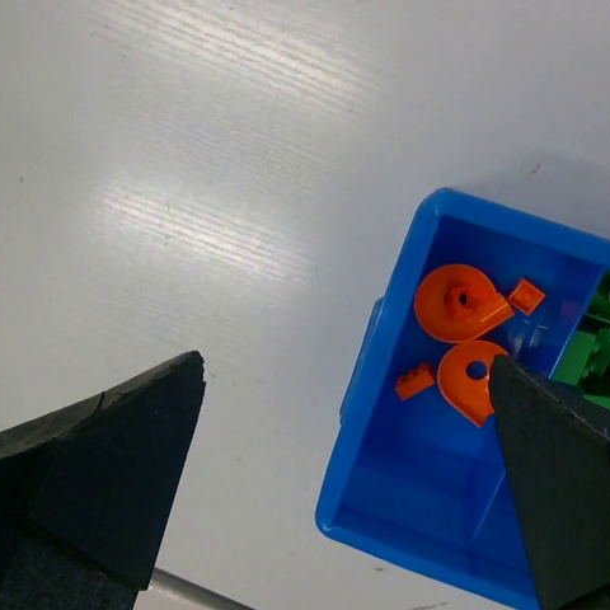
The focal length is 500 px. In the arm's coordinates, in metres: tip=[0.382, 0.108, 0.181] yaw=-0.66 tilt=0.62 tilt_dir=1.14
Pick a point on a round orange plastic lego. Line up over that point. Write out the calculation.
Round orange plastic lego: pixel (460, 380)
Spot straight below the gripper: (381, 293)
Gap right in the picture ≈ 0.041 m
Gap up in the picture ≈ -0.072 m
Picture right, in the arm's axes = (cos(yaw), sin(yaw)) = (cos(-0.66), sin(-0.66)) = (0.790, -0.613)
Picture up, in the arm's axes = (-sin(yaw), cos(yaw)) = (0.613, 0.790)
Move = gap right * picture right + gap up * picture up = 0.041 * (0.790, -0.613) + (-0.072) * (0.613, 0.790) = (-0.012, -0.082) m
New position = tip + move = (0.382, 0.108) + (-0.012, -0.082) = (0.370, 0.026) m
Length of the move = sqrt((-0.012)^2 + (-0.082)^2) = 0.083 m
Lined up before the move (within 0.02 m)? 0.083 >= 0.02, so no
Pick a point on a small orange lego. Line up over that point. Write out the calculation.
Small orange lego: pixel (525, 298)
Spot straight below the gripper: (381, 293)
Gap right in the picture ≈ 0.075 m
Gap up in the picture ≈ -0.019 m
Picture right, in the arm's axes = (cos(yaw), sin(yaw)) = (cos(-0.66), sin(-0.66)) = (0.790, -0.613)
Picture up, in the arm's axes = (-sin(yaw), cos(yaw)) = (0.613, 0.790)
Move = gap right * picture right + gap up * picture up = 0.075 * (0.790, -0.613) + (-0.019) * (0.613, 0.790) = (0.048, -0.061) m
New position = tip + move = (0.382, 0.108) + (0.048, -0.061) = (0.430, 0.047) m
Length of the move = sqrt(0.048^2 + (-0.061)^2) = 0.078 m
Lined up before the move (within 0.02 m)? 0.078 >= 0.02, so no
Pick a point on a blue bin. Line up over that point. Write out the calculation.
Blue bin: pixel (416, 492)
Spot straight below the gripper: (381, 293)
Gap right in the picture ≈ 0.017 m
Gap up in the picture ≈ -0.144 m
Picture right, in the arm's axes = (cos(yaw), sin(yaw)) = (cos(-0.66), sin(-0.66)) = (0.790, -0.613)
Picture up, in the arm's axes = (-sin(yaw), cos(yaw)) = (0.613, 0.790)
Move = gap right * picture right + gap up * picture up = 0.017 * (0.790, -0.613) + (-0.144) * (0.613, 0.790) = (-0.075, -0.124) m
New position = tip + move = (0.382, 0.108) + (-0.075, -0.124) = (0.307, -0.016) m
Length of the move = sqrt((-0.075)^2 + (-0.124)^2) = 0.145 m
Lined up before the move (within 0.02 m)? 0.145 >= 0.02, so no
